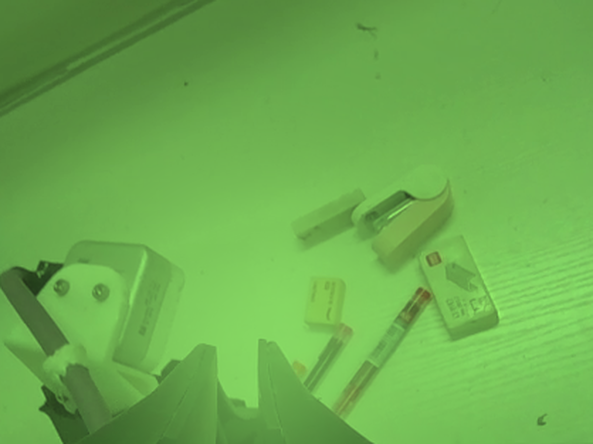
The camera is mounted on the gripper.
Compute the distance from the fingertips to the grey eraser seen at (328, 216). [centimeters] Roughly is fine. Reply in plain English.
roughly 25 centimetres

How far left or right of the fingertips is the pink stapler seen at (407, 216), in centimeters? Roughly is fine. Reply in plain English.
Roughly 10 centimetres right.

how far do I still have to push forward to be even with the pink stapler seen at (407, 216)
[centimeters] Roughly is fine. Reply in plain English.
Still 18 centimetres.

